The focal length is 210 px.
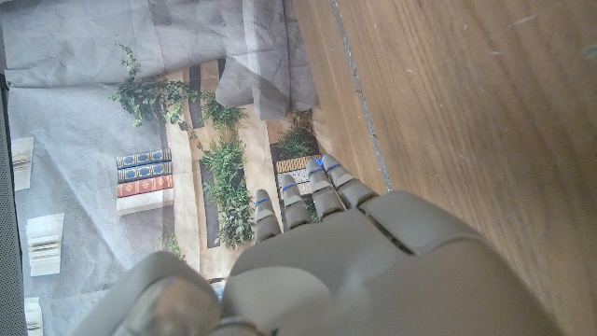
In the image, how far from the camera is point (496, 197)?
123 mm

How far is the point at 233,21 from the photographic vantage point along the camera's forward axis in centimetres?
57.5

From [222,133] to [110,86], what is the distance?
12.80 inches

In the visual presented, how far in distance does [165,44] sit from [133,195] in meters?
0.394

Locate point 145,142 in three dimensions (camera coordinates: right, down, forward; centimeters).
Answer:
(-37.8, -7.4, 53.0)

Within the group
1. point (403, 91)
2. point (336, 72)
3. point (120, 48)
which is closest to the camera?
point (403, 91)

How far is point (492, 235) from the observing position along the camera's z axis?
0.131m

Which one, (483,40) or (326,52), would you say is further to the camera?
(326,52)

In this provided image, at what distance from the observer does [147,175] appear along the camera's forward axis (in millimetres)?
521

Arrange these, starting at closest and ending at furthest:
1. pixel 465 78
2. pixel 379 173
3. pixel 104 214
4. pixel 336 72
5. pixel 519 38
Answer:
1. pixel 519 38
2. pixel 465 78
3. pixel 379 173
4. pixel 336 72
5. pixel 104 214

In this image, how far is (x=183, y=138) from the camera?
526mm

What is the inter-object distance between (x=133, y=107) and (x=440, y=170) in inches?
26.06

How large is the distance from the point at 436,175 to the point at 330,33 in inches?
10.66

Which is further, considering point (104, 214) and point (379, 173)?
point (104, 214)

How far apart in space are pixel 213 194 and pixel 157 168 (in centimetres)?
15.5

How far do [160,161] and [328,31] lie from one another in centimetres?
47.1

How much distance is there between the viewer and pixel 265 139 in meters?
0.517

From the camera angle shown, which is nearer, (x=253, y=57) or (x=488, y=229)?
(x=488, y=229)

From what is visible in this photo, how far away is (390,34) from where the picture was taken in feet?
0.601

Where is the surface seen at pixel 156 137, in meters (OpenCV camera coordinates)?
(-0.351, -0.084, 0.529)

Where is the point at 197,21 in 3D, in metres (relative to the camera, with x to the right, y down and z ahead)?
(-0.271, -0.392, 0.583)

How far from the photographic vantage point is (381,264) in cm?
5.7

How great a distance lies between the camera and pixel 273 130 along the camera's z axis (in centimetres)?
52.0
